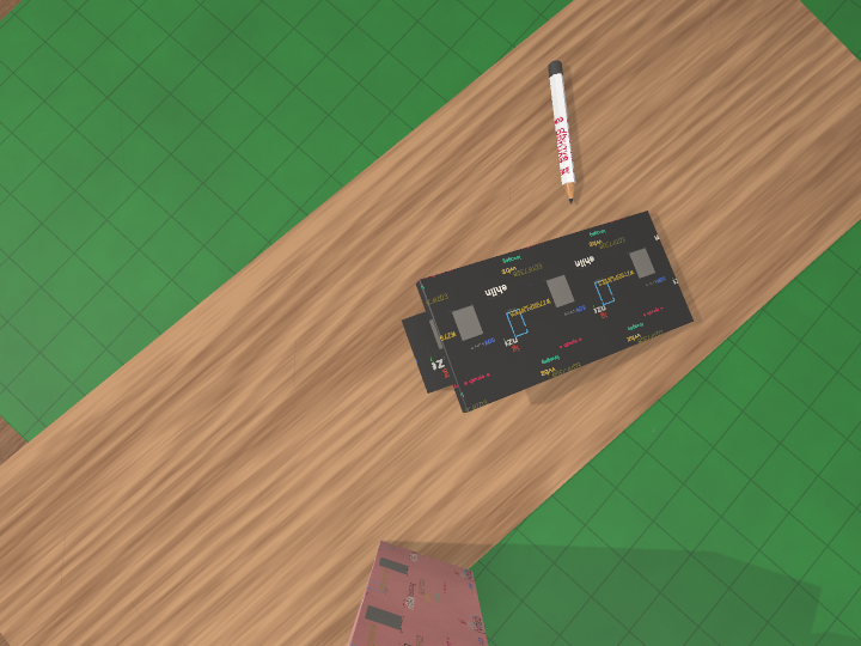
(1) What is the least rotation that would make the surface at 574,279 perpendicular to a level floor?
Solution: roughly 75°
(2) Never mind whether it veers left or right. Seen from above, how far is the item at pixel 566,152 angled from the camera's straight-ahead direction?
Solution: roughly 5°
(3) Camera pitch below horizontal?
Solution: roughly 84°
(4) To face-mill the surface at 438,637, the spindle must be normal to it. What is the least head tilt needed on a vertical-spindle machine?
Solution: roughly 90°
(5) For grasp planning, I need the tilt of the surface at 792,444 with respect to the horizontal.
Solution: roughly 0°
